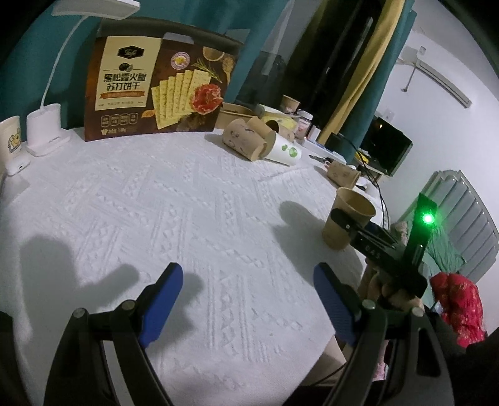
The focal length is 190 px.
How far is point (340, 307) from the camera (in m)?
0.07
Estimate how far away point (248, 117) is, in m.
0.52
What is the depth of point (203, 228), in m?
0.23
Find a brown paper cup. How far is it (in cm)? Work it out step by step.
Position in the image: (239, 137)
Endpoints: (226, 126), (263, 150)
Size in pixels = √((263 - 226)² + (150 - 126)²) = 44 px
True size ≈ 9.6 cm
Depth = focal length × true size / size in pixels = 190 × 9.6 / 44 = 41.5 cm
